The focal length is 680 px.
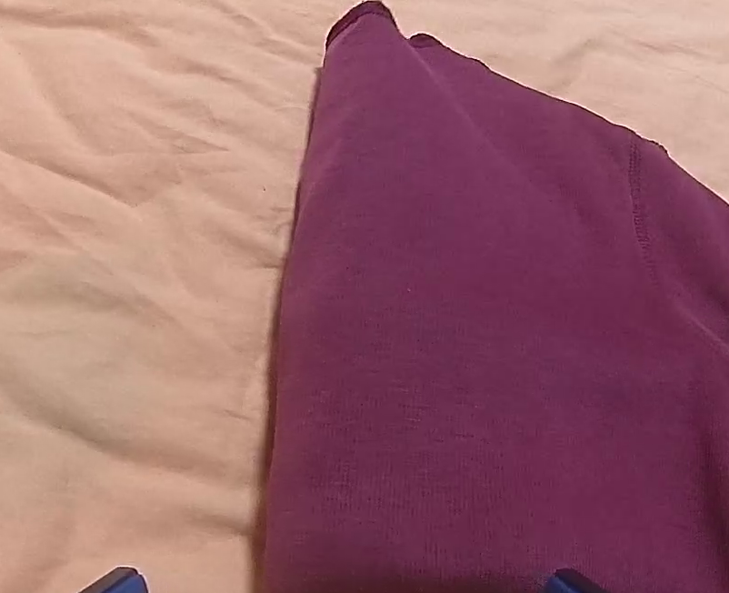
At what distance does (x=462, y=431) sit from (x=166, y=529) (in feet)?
0.33

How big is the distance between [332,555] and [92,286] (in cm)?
13.0

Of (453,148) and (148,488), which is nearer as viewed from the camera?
(148,488)

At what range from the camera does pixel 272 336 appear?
0.25 metres

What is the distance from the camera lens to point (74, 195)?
0.25 meters

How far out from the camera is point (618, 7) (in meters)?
0.50

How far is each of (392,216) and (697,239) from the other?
0.16 m

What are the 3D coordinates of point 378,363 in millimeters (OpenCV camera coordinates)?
(4, 21, 215)

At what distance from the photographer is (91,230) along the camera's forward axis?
248mm

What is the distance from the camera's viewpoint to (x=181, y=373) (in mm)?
234

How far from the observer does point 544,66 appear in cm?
40.8

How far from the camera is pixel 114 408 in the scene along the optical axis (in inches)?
8.64

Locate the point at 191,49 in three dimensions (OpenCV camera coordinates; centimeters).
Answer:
(-8.1, -12.1, 30.9)

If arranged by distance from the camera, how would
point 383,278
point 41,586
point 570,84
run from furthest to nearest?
point 570,84 → point 383,278 → point 41,586

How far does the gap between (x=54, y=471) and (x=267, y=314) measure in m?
0.10

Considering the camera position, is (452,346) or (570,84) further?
(570,84)

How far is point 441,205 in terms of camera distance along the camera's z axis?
24.8cm

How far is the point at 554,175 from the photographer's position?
27.7 cm

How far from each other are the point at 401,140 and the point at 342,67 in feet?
0.18

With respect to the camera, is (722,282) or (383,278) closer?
(383,278)

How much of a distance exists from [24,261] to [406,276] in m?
0.14

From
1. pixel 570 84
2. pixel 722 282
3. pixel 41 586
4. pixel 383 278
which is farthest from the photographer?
pixel 570 84

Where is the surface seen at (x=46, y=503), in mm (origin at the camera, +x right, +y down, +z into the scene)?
(-102, 62, 196)
